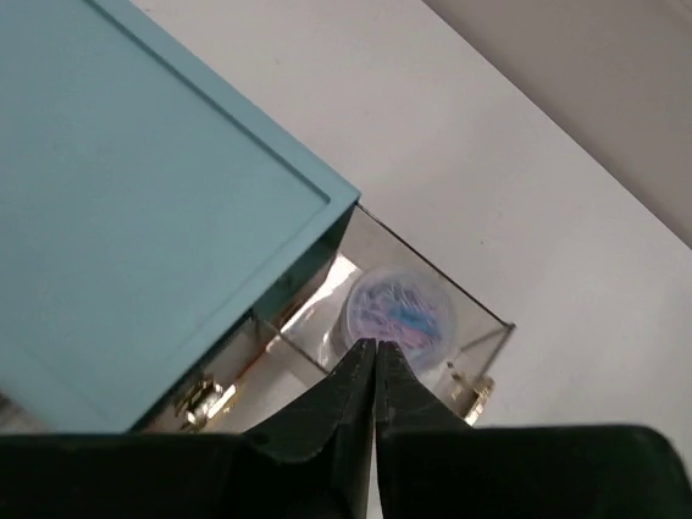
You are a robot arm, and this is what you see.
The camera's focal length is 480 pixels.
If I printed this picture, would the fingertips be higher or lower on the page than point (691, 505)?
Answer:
higher
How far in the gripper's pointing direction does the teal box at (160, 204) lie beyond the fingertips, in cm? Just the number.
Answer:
8.5
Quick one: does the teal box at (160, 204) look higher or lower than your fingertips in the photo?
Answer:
higher
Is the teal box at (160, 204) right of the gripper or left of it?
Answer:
left
